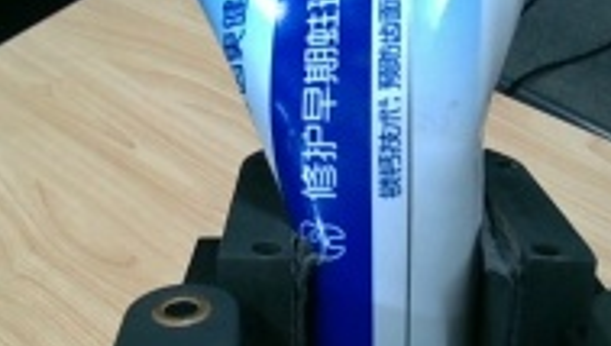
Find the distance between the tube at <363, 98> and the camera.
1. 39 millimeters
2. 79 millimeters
2.
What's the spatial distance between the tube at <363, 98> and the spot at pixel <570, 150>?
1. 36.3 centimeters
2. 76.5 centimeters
1.
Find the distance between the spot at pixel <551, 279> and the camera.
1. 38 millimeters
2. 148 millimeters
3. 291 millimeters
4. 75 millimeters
4.
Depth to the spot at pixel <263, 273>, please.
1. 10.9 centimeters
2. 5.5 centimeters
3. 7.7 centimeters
3.
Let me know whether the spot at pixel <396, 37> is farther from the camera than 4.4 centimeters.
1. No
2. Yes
2.
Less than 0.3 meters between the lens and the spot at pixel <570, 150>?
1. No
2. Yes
1.
